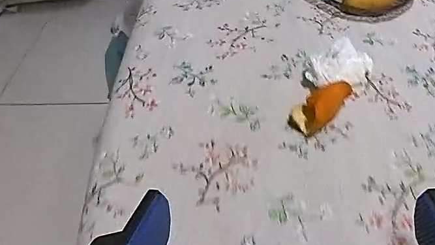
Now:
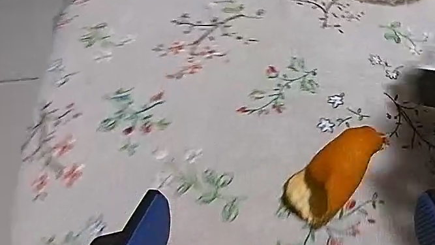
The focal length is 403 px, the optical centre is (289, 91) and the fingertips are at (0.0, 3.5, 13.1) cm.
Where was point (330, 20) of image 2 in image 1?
[325, 30]
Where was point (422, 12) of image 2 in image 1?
[392, 26]
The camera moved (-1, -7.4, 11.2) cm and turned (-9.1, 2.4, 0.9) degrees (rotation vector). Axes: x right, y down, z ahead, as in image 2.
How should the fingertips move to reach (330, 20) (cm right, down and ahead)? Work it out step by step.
Same point in image 1: (325, 30)
Lens distortion: small
Without the rotation = (325, 30) rotated by (9.1, -2.4, -0.9) degrees = (308, -38)
Parallax in y = -38 - 20 = -58 px
Pixels from centre = -38 - 91 = -129 px
Depth = (focal length * move down - pixels from centre * move ahead) / parallax = (403 * (-7.4) - (-129) * 11.2) / (-58) = (-2982.2 - (-1444.8)) / (-58) = -1537.4 / (-58) = 26.5 cm
Right of the camera = (x - centre x) * depth / focal length = (330 - 289) * 26.5 / 403 = 2.7 cm
Down from the camera = (y - centre y) * depth / focal length = (20 - 91) * 26.5 / 403 = -4.7 cm
Offset = (right, down, depth) - fingertips = (2.7, -4.7, 26.5) - (0.0, 3.5, 13.1) = (2.7, -8.2, 13.4) cm
If I closed now, would that point be between the fingertips? no
